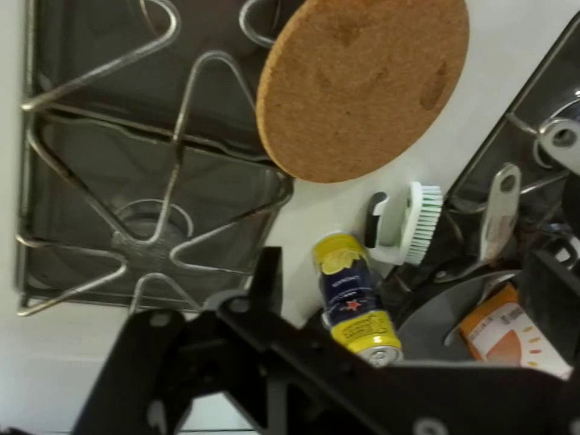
Distance from the surface at (45, 327) to the surface at (360, 277) (inches)? Number only.
=> 13.4
Could you estimate how far the surface at (21, 35) is from the camera (inches)? Number only.
=> 12.0
Give a pixel on the yellow-and-blue can, and its distance along the optical axis in inches. Write 'not visible' for anything that's not in the picture.
=> (355, 296), 15.7 inches
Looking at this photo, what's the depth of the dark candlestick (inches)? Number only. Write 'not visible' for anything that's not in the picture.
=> not visible
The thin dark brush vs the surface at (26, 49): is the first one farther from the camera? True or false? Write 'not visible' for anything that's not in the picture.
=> not visible
Point to the white plastic brush. Write 'not visible' for anything that's not in the picture.
=> (420, 227)
